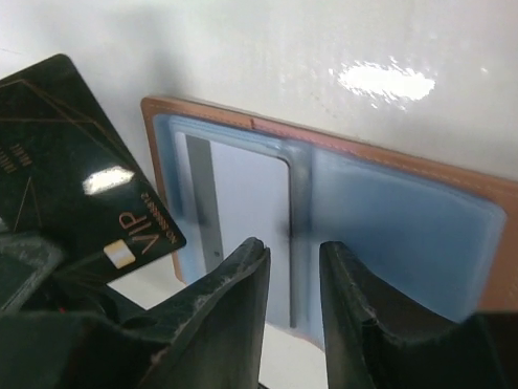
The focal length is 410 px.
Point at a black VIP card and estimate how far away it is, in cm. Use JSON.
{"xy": [68, 171], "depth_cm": 15.1}
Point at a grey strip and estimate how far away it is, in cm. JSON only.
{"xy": [201, 193], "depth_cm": 17.9}
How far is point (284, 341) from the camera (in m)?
0.206
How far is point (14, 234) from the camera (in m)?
0.153
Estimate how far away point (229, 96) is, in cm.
15.4
